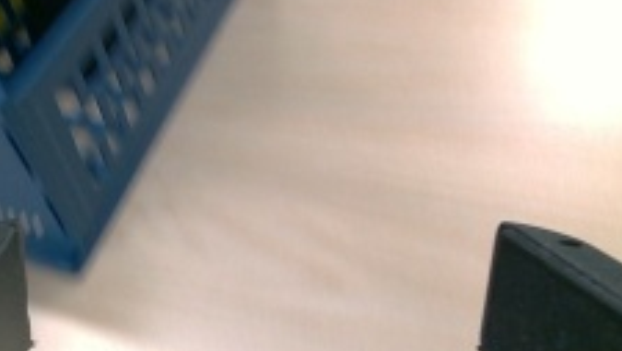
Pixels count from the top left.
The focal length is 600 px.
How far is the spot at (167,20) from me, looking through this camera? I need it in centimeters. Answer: About 27.0 cm.
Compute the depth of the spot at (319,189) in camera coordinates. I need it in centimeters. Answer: About 26.2 cm.
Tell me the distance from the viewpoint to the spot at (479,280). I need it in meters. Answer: About 0.235 m.
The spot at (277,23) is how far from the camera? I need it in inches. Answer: About 13.2 in.
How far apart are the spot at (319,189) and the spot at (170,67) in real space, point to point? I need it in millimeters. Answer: About 93 mm.
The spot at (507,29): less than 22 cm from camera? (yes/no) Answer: No.
